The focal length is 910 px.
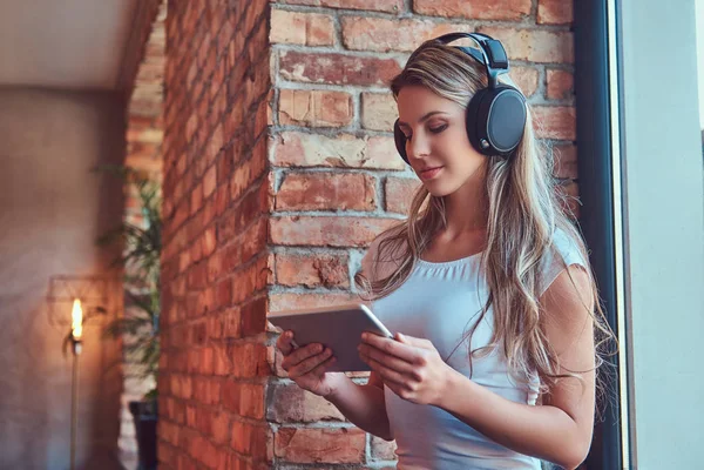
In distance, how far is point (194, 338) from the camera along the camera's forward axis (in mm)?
2713

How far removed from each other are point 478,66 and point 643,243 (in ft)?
1.99

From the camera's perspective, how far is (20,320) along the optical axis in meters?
5.57

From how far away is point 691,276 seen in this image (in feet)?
5.55

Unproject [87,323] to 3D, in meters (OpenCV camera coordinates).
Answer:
(-1.65, 0.55, 5.67)

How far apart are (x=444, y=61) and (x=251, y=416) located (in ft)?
2.95

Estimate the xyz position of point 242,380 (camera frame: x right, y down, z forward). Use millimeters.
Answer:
(-238, 314, 1974)

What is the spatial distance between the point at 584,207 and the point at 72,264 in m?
4.46

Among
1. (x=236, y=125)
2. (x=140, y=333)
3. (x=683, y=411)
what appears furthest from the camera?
(x=140, y=333)

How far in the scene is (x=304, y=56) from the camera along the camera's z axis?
177 cm

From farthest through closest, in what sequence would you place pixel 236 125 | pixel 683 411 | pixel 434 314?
1. pixel 236 125
2. pixel 683 411
3. pixel 434 314

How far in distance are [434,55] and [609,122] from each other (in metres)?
0.65

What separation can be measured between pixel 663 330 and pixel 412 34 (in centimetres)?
75

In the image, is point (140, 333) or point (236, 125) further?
point (140, 333)

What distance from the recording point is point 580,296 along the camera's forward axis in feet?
3.92

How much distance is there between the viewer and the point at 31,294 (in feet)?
18.4

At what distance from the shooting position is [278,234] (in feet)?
5.70

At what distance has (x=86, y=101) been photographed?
587 cm

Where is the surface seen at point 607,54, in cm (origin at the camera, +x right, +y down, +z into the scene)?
(52, -36, 184)

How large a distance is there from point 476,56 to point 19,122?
16.4 feet

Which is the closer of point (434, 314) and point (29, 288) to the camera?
point (434, 314)

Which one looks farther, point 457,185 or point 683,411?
point 683,411

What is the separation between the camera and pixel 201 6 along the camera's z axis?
8.89 ft
